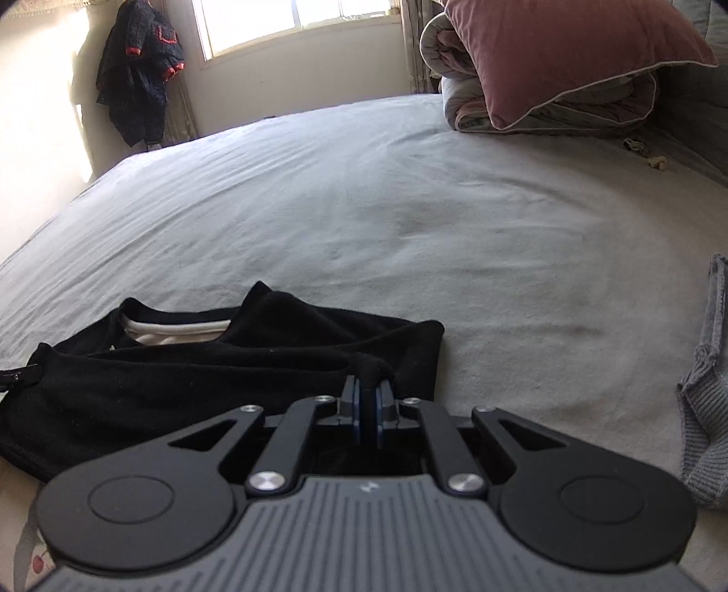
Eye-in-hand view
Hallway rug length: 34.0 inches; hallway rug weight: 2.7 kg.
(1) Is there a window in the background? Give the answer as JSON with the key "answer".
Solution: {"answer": "yes"}
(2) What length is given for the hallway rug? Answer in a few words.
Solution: 34.0 inches
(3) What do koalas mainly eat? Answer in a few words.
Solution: Eucalyptus leaves
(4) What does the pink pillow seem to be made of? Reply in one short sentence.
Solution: It seems to be made of a soft, velvety fabric.
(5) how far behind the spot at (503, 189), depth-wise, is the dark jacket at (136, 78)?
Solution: 1094 mm
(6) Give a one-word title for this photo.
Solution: Laundry
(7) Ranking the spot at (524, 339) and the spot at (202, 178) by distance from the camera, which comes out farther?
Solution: the spot at (202, 178)
